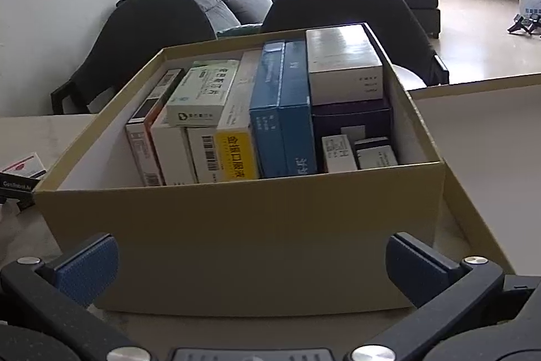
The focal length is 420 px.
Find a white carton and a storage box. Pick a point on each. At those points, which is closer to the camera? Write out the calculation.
White carton: at (342, 59), depth: about 35.9 cm
Storage box: at (293, 246), depth: about 23.9 cm
Compare the depths: 23.9 < 35.9
Answer: storage box
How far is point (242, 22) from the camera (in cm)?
201.2
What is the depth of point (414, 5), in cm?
276.5
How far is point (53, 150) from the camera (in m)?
0.546
